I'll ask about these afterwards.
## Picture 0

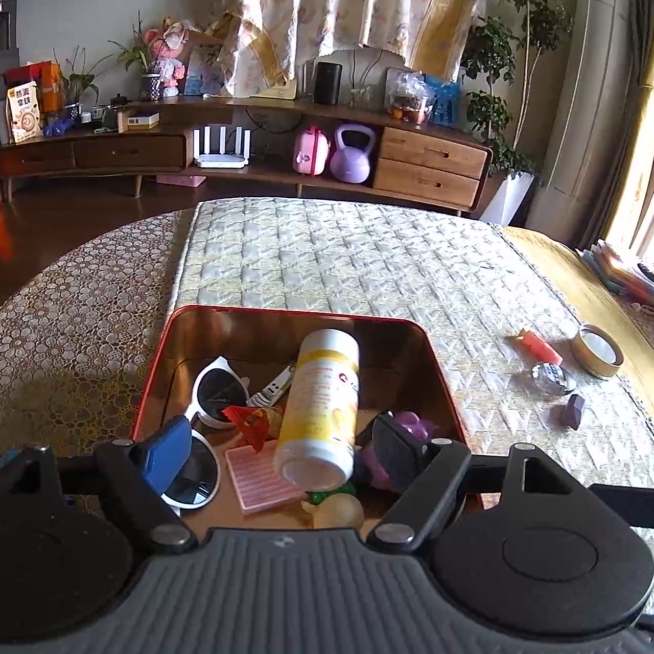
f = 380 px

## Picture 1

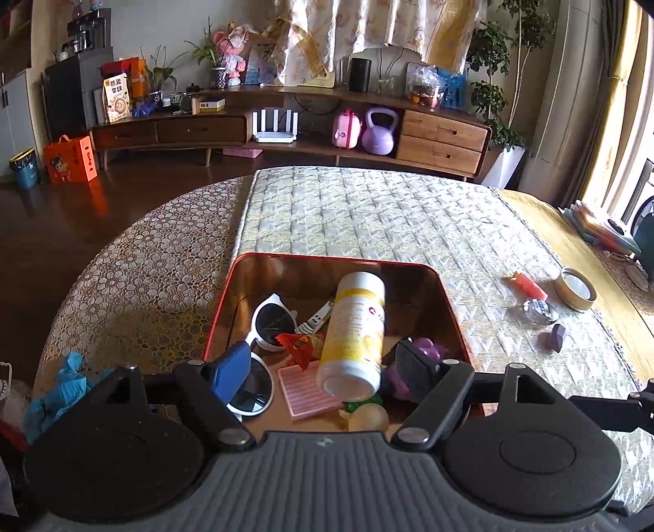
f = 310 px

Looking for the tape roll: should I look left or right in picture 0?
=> right
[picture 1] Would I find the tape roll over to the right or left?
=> right
